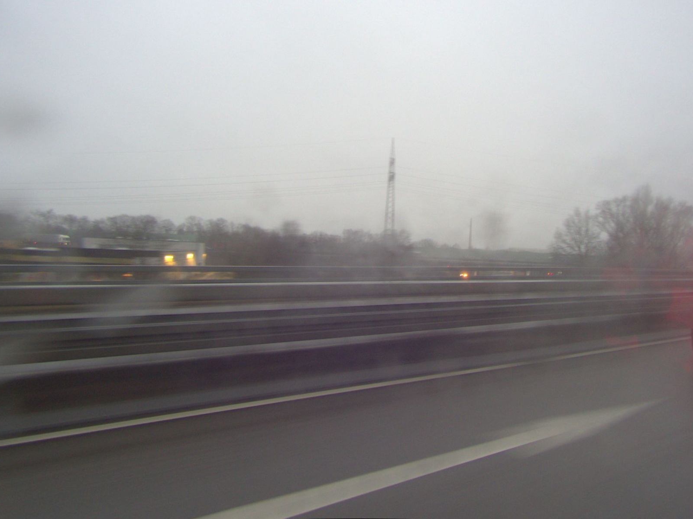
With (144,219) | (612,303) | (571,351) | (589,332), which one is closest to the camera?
(571,351)

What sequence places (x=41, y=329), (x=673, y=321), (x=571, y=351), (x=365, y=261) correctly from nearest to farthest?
(x=41, y=329)
(x=673, y=321)
(x=571, y=351)
(x=365, y=261)

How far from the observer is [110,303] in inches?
194

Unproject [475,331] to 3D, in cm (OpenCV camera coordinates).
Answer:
(251, 136, 822)

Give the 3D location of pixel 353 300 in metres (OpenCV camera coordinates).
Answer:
(0.12, 0.66, 7.03)

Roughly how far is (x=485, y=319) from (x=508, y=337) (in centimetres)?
55

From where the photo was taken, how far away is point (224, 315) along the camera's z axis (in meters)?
5.50

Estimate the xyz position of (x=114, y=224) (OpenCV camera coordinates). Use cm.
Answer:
(-2119, -310, 3973)

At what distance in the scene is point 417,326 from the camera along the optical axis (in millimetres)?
6651

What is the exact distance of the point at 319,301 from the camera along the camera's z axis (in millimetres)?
6199

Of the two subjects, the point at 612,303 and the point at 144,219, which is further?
the point at 144,219

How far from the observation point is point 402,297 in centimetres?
706

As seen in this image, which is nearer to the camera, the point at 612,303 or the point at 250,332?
the point at 250,332

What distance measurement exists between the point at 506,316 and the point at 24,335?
22.9ft

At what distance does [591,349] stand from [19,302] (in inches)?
319

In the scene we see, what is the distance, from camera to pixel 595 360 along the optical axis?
6.15m

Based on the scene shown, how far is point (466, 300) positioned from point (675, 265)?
3350 mm

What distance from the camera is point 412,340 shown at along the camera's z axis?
736 centimetres

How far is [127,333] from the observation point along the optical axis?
4747 millimetres

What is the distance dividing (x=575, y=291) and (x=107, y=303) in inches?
367

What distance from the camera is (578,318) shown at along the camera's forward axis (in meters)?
9.57

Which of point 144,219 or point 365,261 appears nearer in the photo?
point 365,261

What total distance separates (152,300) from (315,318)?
2.05 m
